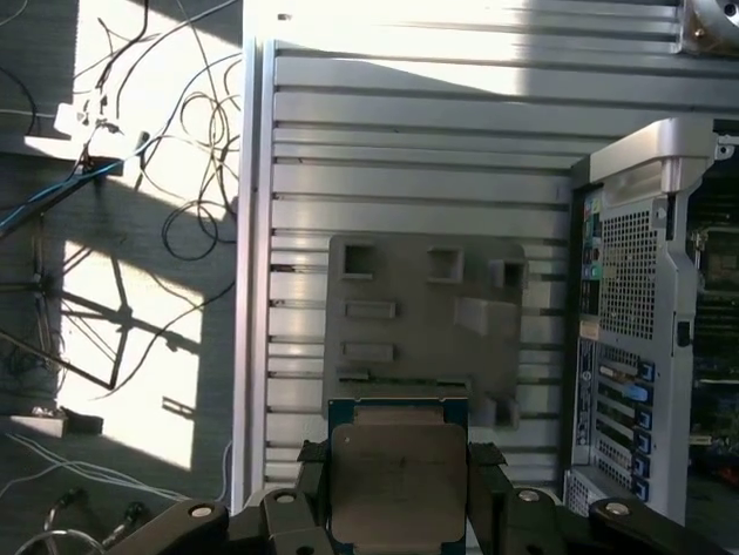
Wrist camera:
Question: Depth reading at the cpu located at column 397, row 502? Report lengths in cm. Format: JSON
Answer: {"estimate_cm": 13.8}

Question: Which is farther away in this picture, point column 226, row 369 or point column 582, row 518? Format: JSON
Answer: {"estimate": "point column 226, row 369"}

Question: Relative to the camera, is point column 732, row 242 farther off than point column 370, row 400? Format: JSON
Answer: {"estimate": true}

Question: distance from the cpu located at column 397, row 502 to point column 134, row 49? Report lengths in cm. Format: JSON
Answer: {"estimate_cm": 155.5}

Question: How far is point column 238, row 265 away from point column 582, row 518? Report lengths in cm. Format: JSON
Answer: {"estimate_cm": 45.9}

